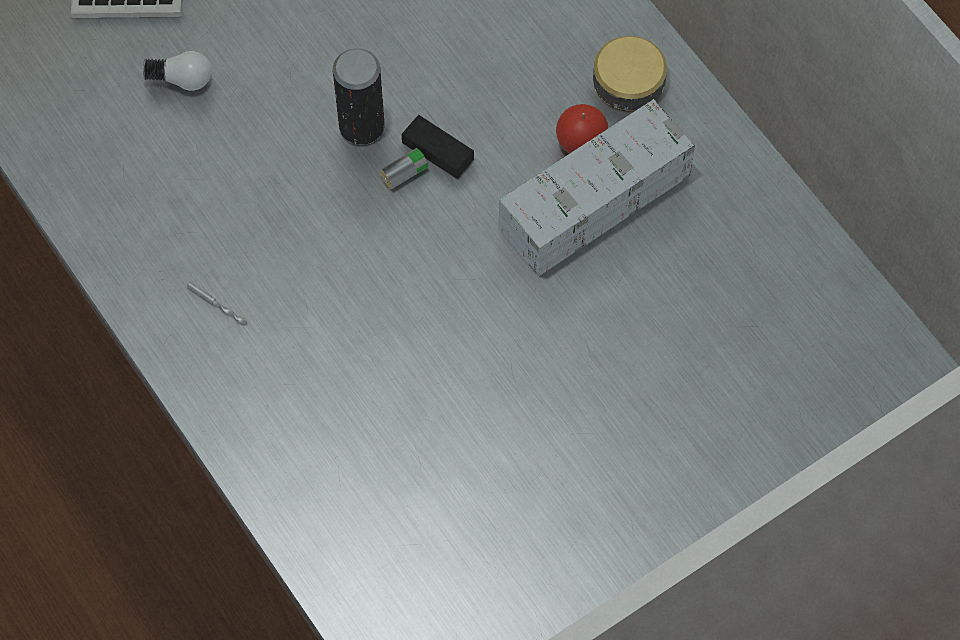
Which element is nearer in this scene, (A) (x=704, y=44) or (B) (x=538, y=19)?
(B) (x=538, y=19)

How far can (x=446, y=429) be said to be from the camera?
2.639 metres

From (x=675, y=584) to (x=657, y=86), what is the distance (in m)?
0.962

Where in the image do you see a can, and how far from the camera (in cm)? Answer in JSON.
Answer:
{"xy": [629, 72], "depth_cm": 279.1}

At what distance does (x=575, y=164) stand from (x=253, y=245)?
1.237 ft

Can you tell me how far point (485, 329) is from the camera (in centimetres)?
269.1

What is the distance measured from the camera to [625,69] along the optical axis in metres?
2.793

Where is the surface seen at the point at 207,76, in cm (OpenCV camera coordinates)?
(-31.7, -28.3, 279.9)

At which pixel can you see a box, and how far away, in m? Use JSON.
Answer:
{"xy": [595, 187], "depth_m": 2.685}

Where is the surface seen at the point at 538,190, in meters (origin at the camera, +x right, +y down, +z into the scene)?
(0.065, -0.144, 2.683)

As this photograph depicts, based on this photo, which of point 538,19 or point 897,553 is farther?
point 538,19

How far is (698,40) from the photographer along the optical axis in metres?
3.269

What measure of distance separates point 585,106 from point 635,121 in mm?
67

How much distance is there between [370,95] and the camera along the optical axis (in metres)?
2.694

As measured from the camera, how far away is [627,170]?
2.694m

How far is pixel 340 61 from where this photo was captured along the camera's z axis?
2.683 metres

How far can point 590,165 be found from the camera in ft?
8.847

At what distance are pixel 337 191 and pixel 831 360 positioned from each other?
0.593 meters

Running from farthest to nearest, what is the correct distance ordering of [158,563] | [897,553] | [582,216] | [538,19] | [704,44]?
[158,563] > [704,44] > [538,19] > [582,216] > [897,553]
